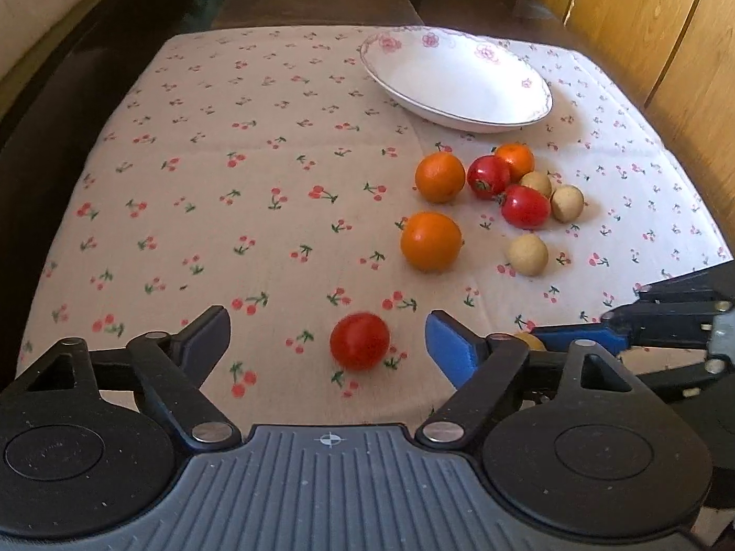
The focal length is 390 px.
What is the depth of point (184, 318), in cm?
19.7
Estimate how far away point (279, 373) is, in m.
0.185
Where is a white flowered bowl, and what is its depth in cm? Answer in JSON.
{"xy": [536, 118], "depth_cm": 28.7}
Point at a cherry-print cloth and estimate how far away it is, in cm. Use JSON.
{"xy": [253, 165], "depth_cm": 27.3}
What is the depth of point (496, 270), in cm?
23.3
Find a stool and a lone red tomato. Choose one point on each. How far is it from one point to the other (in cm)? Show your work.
Stool: pixel (316, 7), depth: about 48.0 cm
Lone red tomato: pixel (360, 341), depth: about 17.7 cm
Difference in the image plane: about 35.6 cm
Depth difference = 48.0 - 17.7 = 30.3 cm
Straight-line distance = sqrt(difference in the image plane^2 + depth difference^2) = sqrt(35.6^2 + 30.3^2) = 46.7 cm
